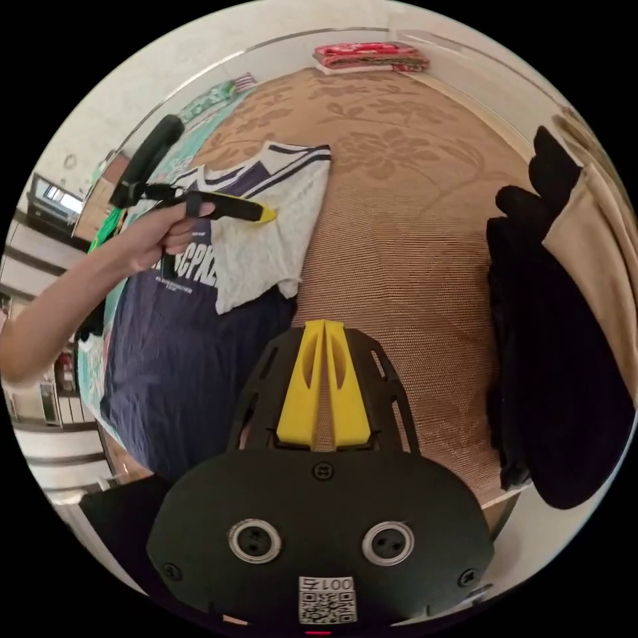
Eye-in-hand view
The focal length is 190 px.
Question: For this image, determine the depth of the spot at pixel (365, 434). Report lengths in inches. Answer in JSON.
Answer: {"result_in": 2.4}

Question: Who is nearer to the camera, the spot at pixel (256, 306) or the spot at pixel (434, 409)? Answer in JSON.
Answer: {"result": "spot at pixel (434, 409)"}

Question: Please tell me the depth of the spot at pixel (442, 194) as seen from the camera. Report lengths in inches. Answer in JSON.
Answer: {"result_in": 7.1}

Question: Tell which is farther away: the spot at pixel (425, 178) or the spot at pixel (160, 366). Answer in JSON.
Answer: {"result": "spot at pixel (160, 366)"}

